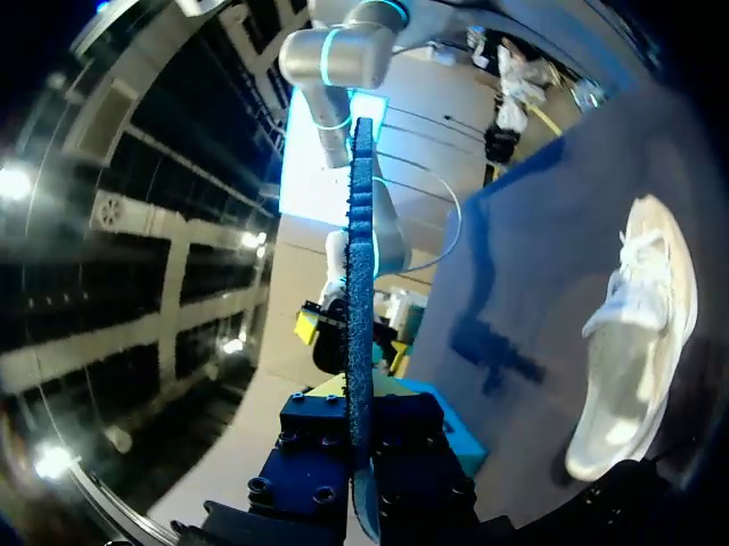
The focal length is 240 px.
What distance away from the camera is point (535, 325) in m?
0.34

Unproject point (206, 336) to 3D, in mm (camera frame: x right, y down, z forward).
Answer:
(-3787, 1399, 4878)

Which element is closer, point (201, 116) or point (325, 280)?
point (325, 280)

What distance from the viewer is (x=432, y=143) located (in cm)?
194.7

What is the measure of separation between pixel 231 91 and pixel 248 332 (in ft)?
21.35

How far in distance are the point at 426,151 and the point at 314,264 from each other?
151.3 centimetres

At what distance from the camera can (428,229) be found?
2153mm

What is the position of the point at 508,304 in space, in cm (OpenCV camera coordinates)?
(30.9, 5.4, 44.0)

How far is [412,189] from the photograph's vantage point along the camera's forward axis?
2.06 m

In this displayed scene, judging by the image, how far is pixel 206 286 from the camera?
4648mm

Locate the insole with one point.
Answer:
(361,262)

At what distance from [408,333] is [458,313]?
1.44 meters

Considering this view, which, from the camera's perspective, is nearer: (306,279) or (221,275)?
(306,279)

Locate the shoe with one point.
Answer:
[635,341]

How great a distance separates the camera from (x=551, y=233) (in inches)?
13.34

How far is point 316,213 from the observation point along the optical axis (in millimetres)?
1820

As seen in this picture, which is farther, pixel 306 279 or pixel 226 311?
pixel 226 311

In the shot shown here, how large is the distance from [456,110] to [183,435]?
7374 mm

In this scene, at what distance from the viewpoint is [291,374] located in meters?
2.58
